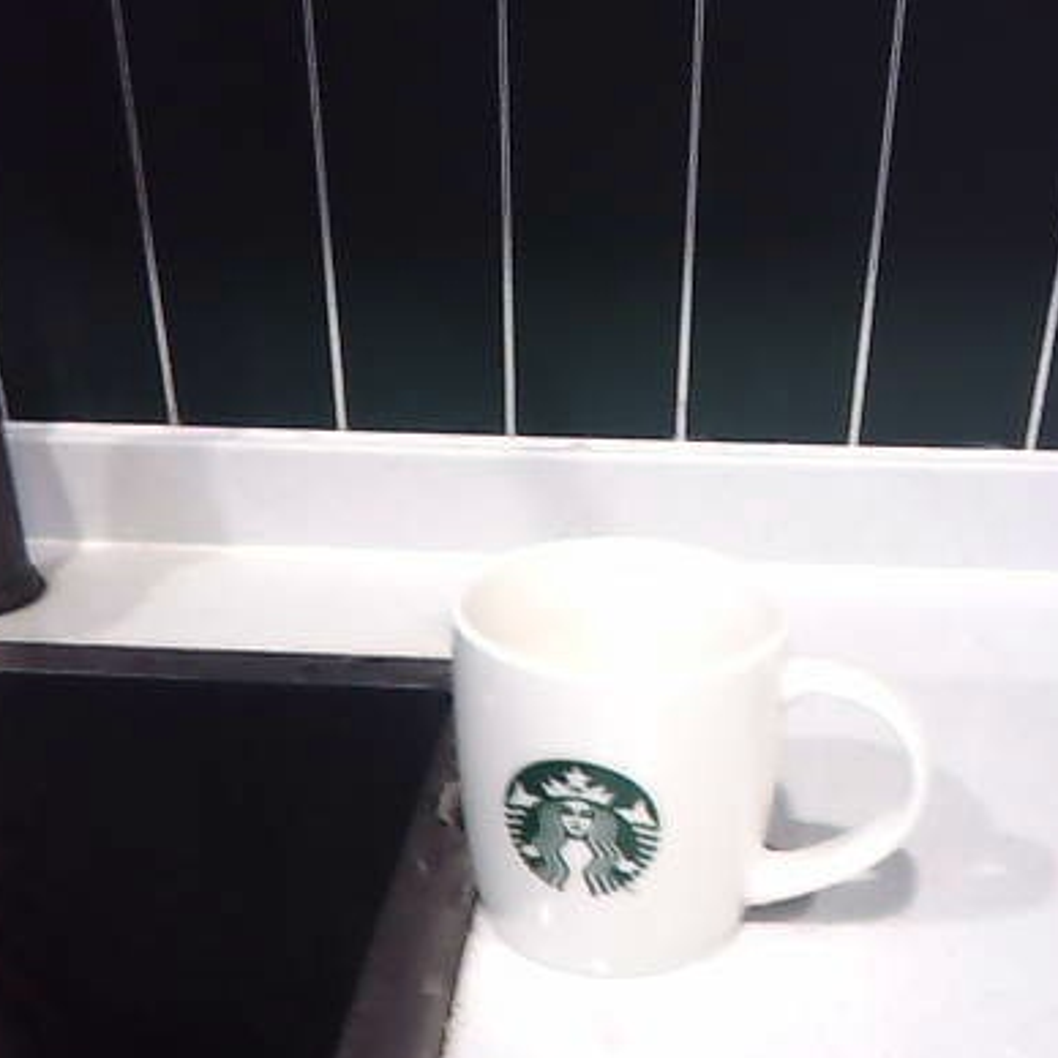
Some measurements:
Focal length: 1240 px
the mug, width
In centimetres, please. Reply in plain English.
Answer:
Around 11.5 centimeters across.
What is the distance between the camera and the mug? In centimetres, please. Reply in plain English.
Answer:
Maybe 28.9 centimeters.
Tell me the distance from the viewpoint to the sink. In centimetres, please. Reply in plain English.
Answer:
It's roughly 49.5 centimeters from the lens.
